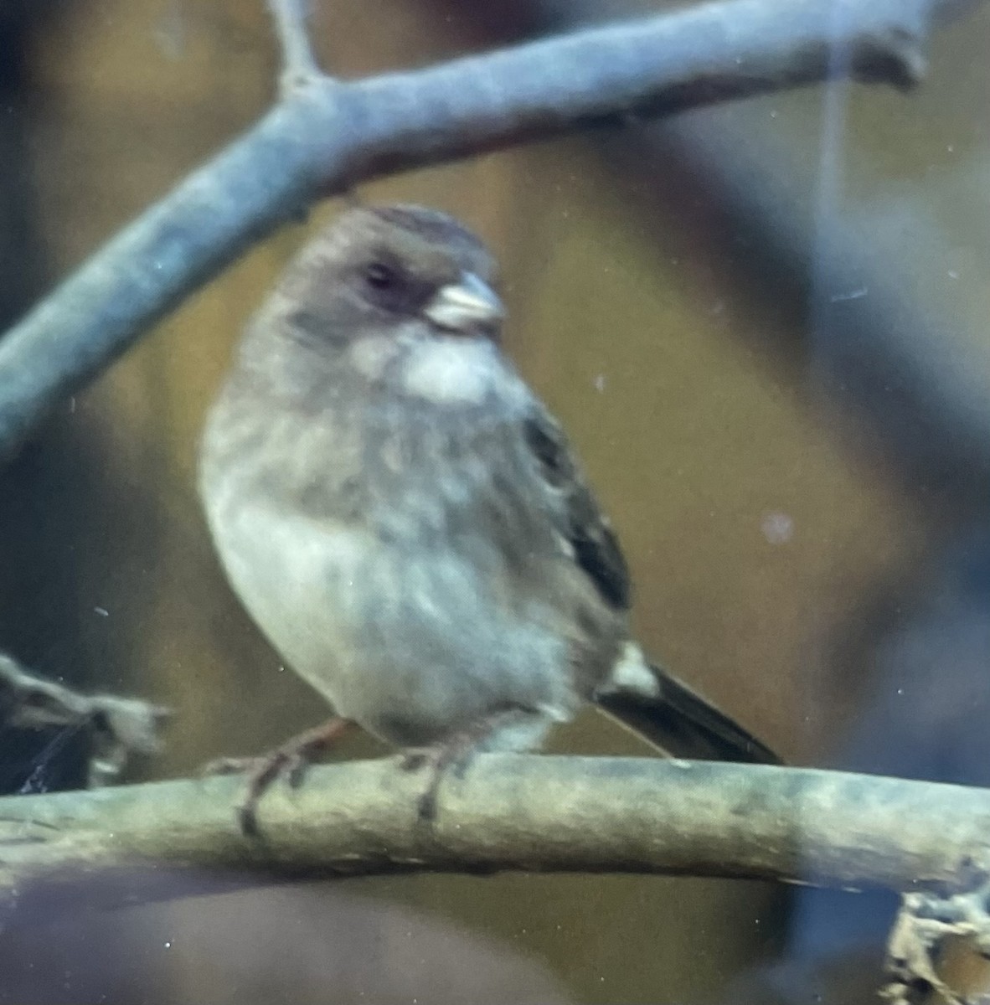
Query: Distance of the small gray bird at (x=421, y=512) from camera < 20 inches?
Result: yes
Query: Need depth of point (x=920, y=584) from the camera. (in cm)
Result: 27.2 centimeters
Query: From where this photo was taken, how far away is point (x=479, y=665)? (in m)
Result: 0.278 meters
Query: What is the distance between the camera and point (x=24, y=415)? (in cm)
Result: 28.6 centimeters
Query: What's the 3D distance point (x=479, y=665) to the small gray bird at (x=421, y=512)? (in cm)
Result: 2.5 centimeters
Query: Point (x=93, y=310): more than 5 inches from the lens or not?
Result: yes
